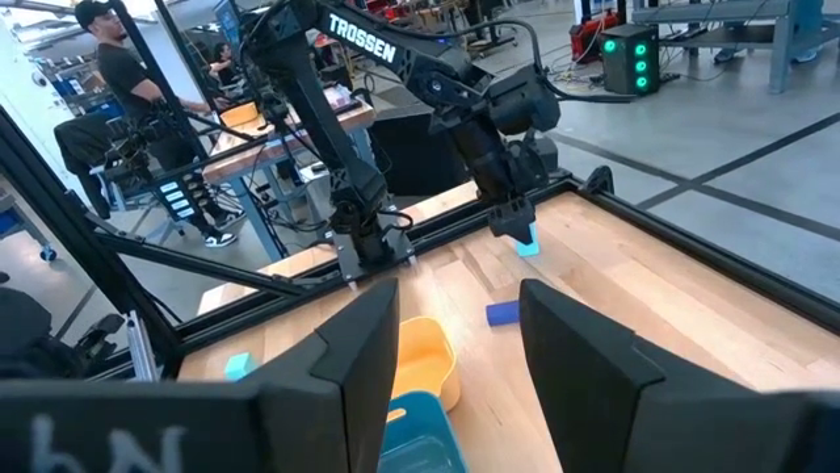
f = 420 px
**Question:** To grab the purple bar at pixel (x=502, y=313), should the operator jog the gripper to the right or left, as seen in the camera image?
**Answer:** right

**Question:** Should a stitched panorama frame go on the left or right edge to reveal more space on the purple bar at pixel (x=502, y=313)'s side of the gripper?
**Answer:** right

